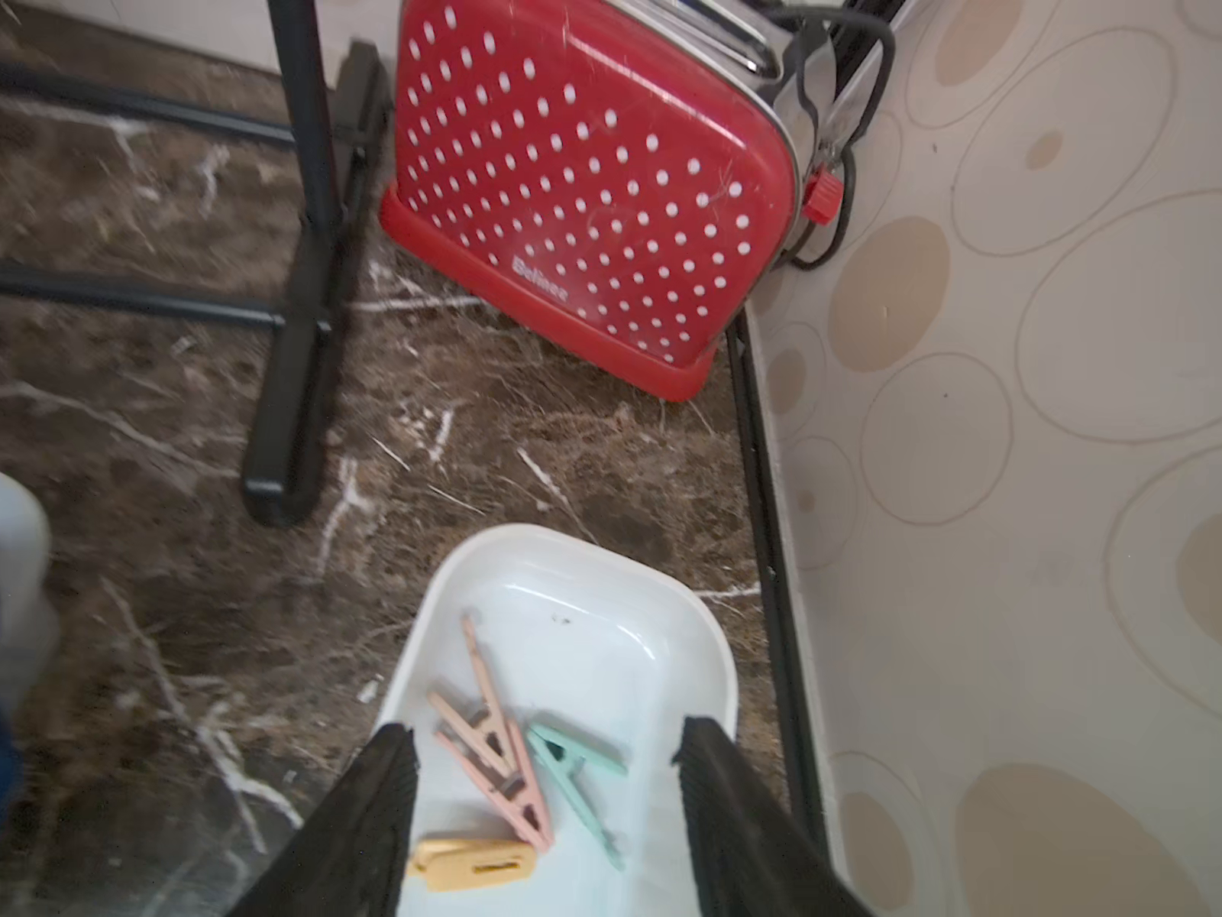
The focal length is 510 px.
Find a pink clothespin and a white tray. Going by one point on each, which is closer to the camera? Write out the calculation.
Pink clothespin: at (500, 772), depth ≈ 26.5 cm
White tray: at (602, 644), depth ≈ 31.4 cm
Comparison: 26.5 < 31.4
Closer to the camera: pink clothespin
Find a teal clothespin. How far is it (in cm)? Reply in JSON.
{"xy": [561, 753], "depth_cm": 28.3}
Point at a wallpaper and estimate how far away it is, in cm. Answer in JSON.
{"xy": [1019, 371], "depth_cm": 28.4}
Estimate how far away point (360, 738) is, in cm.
27.0
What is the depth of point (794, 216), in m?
0.28
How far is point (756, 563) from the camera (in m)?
0.38
